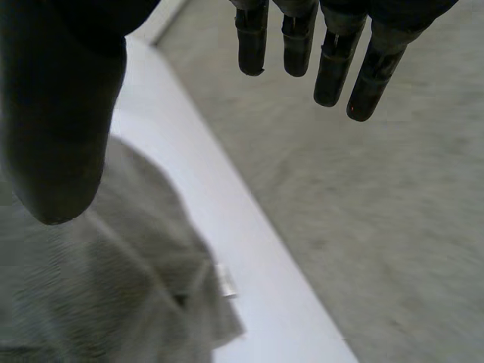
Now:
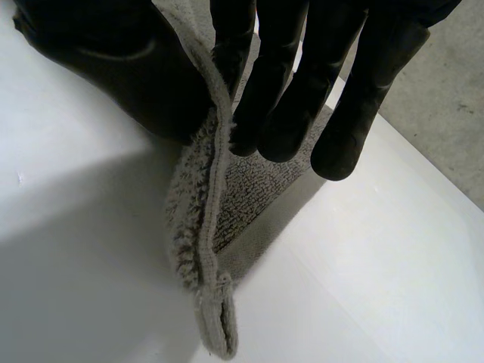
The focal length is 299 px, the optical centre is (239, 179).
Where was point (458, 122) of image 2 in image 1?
[390, 337]
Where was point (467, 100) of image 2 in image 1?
[399, 318]
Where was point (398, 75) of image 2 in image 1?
[341, 274]
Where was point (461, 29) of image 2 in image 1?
[395, 253]
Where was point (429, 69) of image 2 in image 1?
[368, 279]
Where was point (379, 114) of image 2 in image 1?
[320, 305]
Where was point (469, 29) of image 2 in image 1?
[401, 255]
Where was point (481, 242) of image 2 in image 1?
out of view
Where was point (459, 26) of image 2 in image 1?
[393, 250]
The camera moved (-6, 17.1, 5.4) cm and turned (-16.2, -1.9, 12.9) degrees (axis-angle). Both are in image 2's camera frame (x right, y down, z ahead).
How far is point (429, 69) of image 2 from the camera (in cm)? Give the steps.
In image 1: (368, 279)
Lens distortion: small
Corrected for the turn = (368, 279) rotated by (16.2, 1.9, -12.9) degrees = (384, 161)
Parallax in y = 161 − 69 = 92 px
Pixels from centre = 161 − 179 = -18 px
Depth = (focal length × move down − pixels from centre × move ahead) ÷ parallax = (299 × 17.1 − (-18) × 5.4) ÷ 92 = (5112.9 − (-97.2)) ÷ 92 = 5210.1 ÷ 92 = 56.6 cm
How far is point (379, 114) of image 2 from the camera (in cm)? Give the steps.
In image 1: (320, 305)
Lens distortion: small
Corrected for the turn = (320, 305) rotated by (16.2, 1.9, -12.9) degrees = (341, 195)
Parallax in y = 195 − 114 = 81 px
Pixels from centre = 195 − 179 = 16 px
Depth = (focal length × move down − pixels from centre × move ahead) ÷ parallax = (299 × 17.1 − 16 × 5.4) ÷ 81 = (5112.9 − 86.4) ÷ 81 = 5026.5 ÷ 81 = 62.1 cm
